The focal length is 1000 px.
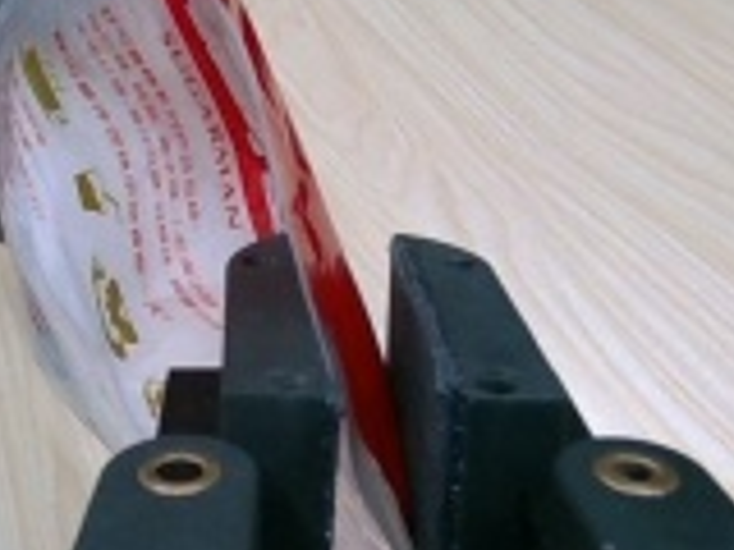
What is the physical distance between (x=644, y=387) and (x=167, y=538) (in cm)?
30.7

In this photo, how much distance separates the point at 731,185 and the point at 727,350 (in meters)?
0.095

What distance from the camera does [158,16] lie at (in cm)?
14.0

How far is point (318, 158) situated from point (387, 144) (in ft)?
0.105

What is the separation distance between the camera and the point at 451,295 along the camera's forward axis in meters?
0.095

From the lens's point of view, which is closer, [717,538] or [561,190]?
[717,538]

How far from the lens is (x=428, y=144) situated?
1.480 feet

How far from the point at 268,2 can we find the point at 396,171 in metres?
0.169

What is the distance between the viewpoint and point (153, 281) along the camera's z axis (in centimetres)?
16.6

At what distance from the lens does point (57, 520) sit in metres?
0.309

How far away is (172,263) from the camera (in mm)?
163

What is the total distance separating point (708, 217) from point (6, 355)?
0.279m

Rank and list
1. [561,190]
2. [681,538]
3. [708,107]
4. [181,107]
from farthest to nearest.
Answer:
1. [708,107]
2. [561,190]
3. [181,107]
4. [681,538]

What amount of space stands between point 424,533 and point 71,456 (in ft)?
0.869

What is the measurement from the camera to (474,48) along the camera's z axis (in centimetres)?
51.0

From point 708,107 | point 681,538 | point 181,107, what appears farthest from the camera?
point 708,107

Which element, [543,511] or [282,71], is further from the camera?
[282,71]

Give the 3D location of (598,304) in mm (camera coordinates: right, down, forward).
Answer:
(84, 11, 378)

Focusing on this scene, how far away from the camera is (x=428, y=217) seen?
415mm

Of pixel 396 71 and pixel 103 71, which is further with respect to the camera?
pixel 396 71

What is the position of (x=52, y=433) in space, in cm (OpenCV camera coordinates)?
(-10.8, 5.4, 33.5)

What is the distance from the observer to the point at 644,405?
1.129ft

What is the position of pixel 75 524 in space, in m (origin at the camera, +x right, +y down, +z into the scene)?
(-0.092, 0.079, 0.308)
